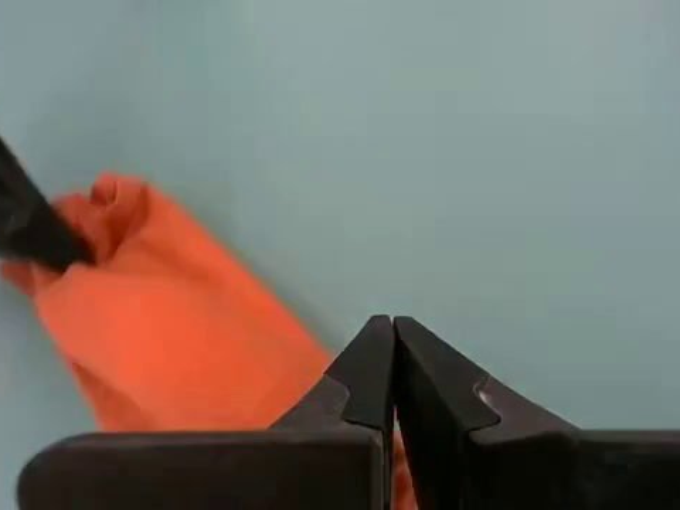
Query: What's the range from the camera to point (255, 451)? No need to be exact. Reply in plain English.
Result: Roughly 35 mm from the viewpoint.
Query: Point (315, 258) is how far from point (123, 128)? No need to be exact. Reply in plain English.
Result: About 182 mm.
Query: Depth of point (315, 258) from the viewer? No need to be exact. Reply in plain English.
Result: 217 mm from the camera.
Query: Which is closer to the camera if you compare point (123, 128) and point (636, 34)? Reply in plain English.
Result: Point (636, 34) is closest.
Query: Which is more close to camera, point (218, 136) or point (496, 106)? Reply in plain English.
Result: Point (496, 106) is nearer the lens.
